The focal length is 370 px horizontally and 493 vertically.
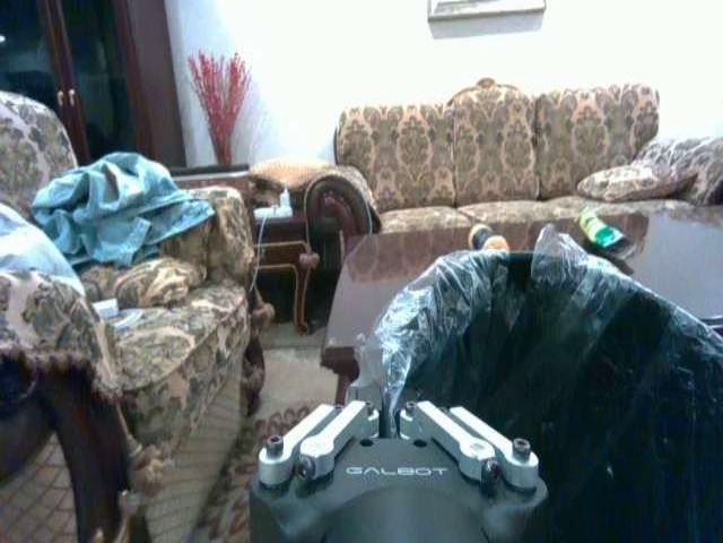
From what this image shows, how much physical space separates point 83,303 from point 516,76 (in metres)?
2.617

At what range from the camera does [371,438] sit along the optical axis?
143mm

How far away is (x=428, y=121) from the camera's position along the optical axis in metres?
2.278

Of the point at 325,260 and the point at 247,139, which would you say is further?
the point at 247,139

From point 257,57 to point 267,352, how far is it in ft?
5.131

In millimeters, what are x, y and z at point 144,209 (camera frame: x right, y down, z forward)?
(-684, -142, 1118)

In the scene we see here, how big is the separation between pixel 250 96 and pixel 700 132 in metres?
3.105

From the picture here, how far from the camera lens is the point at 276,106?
8.311 feet

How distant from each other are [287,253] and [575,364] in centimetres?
174.8

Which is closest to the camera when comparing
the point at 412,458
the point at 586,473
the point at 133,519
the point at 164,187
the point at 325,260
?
the point at 412,458

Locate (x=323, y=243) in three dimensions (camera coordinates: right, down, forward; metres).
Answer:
(-0.216, -0.106, 1.830)

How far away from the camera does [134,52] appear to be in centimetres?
212.5

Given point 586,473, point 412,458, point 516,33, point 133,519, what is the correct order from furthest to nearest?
point 516,33, point 133,519, point 586,473, point 412,458

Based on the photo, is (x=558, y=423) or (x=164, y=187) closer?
(x=558, y=423)

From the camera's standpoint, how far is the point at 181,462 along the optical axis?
87.5 centimetres

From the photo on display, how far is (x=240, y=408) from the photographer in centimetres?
126.7

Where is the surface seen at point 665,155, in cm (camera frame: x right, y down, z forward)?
(163.9, -47.6, 200.2)

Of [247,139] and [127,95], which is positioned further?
[247,139]

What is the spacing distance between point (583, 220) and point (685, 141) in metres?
1.464

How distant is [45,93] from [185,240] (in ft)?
5.804

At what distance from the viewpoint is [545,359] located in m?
0.241

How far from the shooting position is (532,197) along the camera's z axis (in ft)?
7.396

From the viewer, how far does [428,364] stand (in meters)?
0.202
